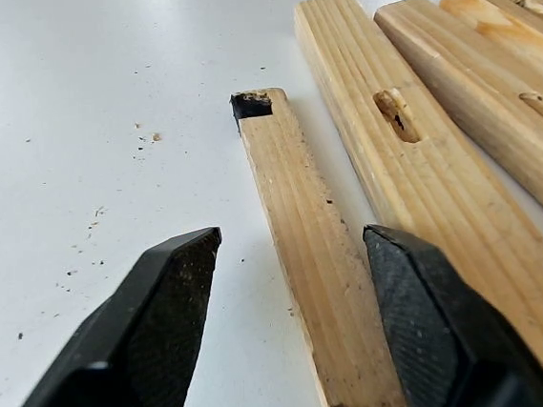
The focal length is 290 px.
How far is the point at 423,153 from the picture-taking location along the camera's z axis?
0.113m

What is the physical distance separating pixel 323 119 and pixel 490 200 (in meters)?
0.084

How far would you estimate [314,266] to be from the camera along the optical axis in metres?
0.097

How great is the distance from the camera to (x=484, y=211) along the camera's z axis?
0.322 ft

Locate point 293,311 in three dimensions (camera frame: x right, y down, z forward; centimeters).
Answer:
(0.8, 3.8, 9.9)

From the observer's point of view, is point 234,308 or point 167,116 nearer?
point 234,308

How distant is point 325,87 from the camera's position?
0.152 metres

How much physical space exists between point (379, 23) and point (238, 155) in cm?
12.8

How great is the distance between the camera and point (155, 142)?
14.3 cm

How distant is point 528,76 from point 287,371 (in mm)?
169

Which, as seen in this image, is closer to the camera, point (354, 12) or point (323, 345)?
point (323, 345)

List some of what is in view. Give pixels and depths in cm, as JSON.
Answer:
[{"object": "crossbar", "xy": [302, 283], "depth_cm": 9.4}]

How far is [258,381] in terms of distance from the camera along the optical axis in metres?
0.087

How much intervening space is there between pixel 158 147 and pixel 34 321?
3.25 inches

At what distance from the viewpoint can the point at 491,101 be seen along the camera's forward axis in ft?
0.414

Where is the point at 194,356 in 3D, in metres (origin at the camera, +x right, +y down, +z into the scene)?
(-0.020, 0.040, 0.076)

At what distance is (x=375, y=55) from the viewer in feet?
0.491
